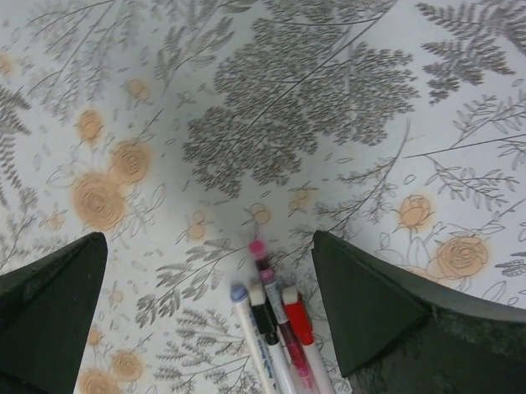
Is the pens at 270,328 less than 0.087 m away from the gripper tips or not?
Nope.
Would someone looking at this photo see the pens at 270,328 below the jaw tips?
Yep.
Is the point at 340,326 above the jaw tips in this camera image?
Nope.
